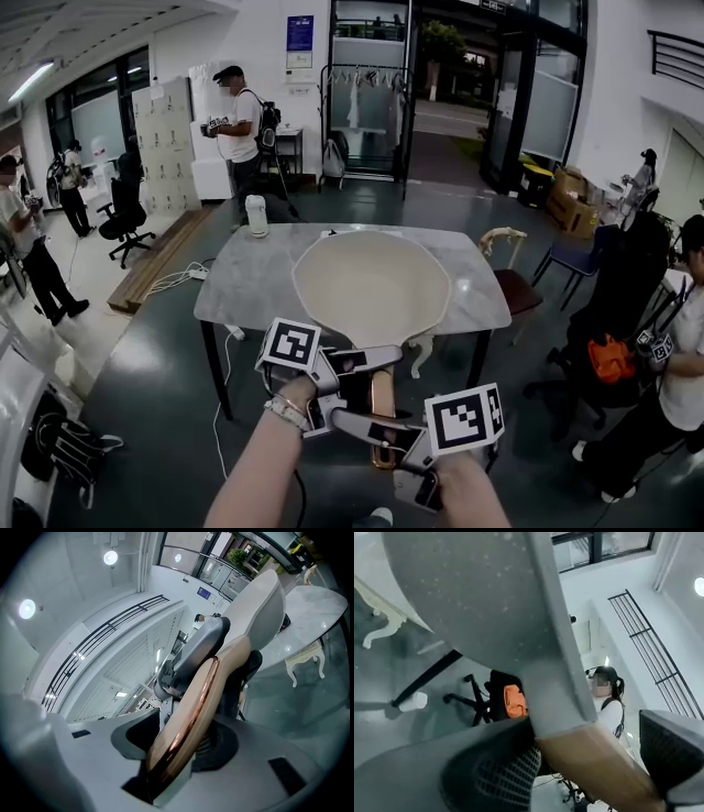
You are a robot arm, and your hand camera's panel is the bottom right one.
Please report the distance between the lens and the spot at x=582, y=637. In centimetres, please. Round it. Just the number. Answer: 631
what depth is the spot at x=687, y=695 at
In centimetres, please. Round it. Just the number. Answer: 296
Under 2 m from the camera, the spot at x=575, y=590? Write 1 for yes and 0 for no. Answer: 0
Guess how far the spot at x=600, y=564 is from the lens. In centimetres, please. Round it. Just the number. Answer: 327
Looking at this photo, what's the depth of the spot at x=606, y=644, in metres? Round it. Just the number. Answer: 4.70
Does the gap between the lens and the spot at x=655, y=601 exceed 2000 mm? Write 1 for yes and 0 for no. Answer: 1
